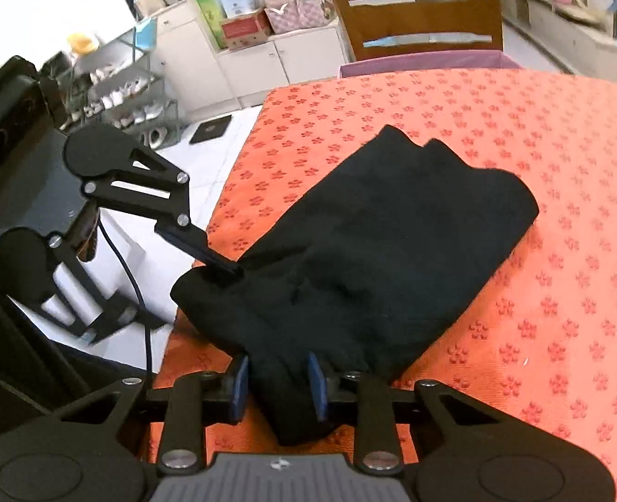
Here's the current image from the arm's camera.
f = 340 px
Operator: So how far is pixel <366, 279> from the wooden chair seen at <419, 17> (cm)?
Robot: about 80.5 centimetres
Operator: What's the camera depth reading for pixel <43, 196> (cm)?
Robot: about 16.4 centimetres
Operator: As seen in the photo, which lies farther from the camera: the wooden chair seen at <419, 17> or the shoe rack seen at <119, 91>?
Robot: the shoe rack
